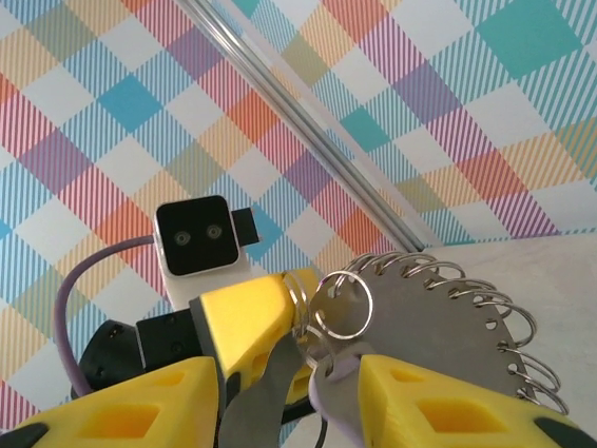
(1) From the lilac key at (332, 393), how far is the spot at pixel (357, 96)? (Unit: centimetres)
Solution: The segment joining the lilac key at (332, 393) and the spot at pixel (357, 96) has a length of 70.1 centimetres.
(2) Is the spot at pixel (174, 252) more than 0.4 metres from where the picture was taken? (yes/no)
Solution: no
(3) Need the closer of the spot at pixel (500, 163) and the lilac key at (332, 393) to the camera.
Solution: In the comparison between the spot at pixel (500, 163) and the lilac key at (332, 393), the closer to the camera is the lilac key at (332, 393).
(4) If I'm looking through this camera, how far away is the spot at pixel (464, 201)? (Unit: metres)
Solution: In camera coordinates, the spot at pixel (464, 201) has a depth of 0.778 metres.
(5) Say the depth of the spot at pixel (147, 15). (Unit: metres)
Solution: The z-distance from the camera to the spot at pixel (147, 15) is 0.808 metres.
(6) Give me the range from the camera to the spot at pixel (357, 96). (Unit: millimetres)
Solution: The distance from the camera to the spot at pixel (357, 96) is 764 millimetres.
